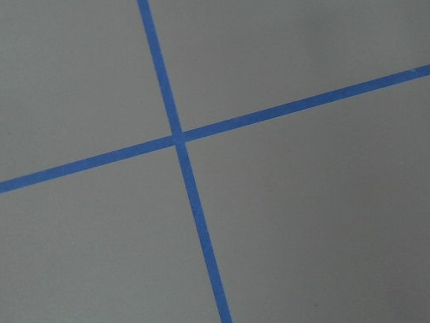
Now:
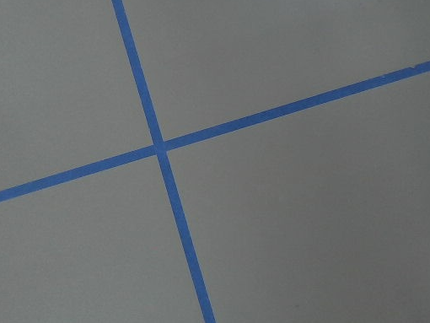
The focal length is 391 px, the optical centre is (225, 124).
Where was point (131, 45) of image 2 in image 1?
[151, 31]
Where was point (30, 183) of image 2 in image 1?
[44, 171]
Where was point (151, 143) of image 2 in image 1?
[169, 134]
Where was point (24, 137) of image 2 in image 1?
[38, 123]
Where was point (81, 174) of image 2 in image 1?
[96, 164]
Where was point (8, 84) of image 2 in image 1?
[21, 68]
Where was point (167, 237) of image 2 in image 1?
[184, 231]
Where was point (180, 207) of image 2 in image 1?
[197, 201]
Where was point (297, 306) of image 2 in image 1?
[316, 306]
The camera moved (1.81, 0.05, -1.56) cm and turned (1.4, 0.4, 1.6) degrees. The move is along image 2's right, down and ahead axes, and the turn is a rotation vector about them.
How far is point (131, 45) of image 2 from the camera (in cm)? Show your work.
Match in image 1: (151, 31)
Lens distortion: small
With the camera's turn undone = (151, 31) rotated by (-1.4, -0.4, -1.6) degrees = (146, 43)
Shift in x = 146 − 131 = 15 px
Pixels from centre = 146 − 225 = -79 px
Depth = (focal length × move right − pixels from centre × move ahead) ÷ shift = (391 × 1.81 − (-79) × (-1.56)) ÷ 15 = (707.71 − 123.24) ÷ 15 = 584.47 ÷ 15 = 39.0 cm
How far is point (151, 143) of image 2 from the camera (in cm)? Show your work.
Match in image 1: (169, 134)
Lens distortion: small
With the camera's turn undone = (169, 134) rotated by (-1.4, -0.4, -1.6) degrees = (167, 145)
Shift in x = 167 − 151 = 16 px
Pixels from centre = 167 − 225 = -58 px
Depth = (focal length × move right − pixels from centre × move ahead) ÷ shift = (391 × 1.81 − (-58) × (-1.56)) ÷ 16 = (707.71 − 90.48) ÷ 16 = 617.23 ÷ 16 = 38.6 cm
